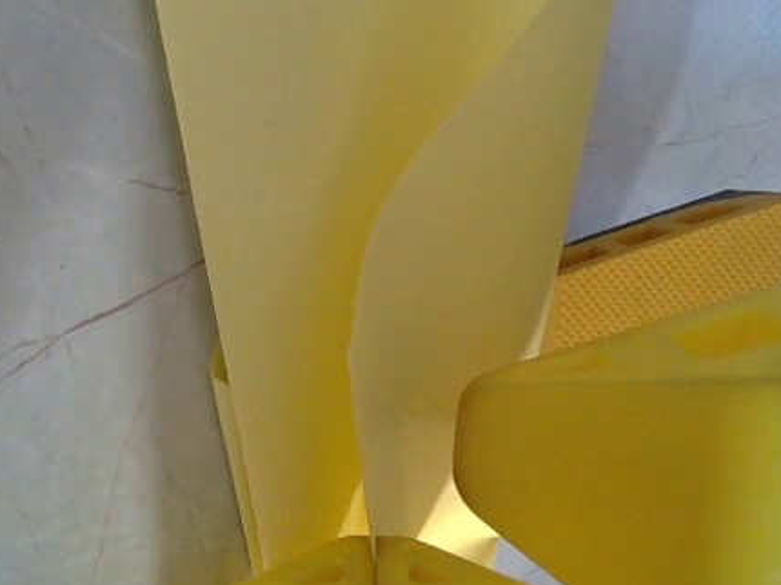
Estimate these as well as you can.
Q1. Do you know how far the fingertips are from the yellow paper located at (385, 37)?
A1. Close to 7.0 centimeters.

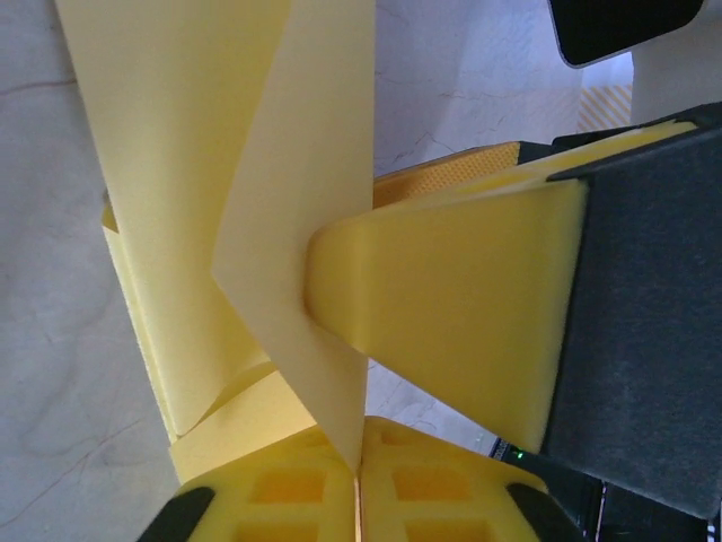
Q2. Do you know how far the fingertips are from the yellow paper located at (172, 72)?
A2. Close to 7.5 centimeters.

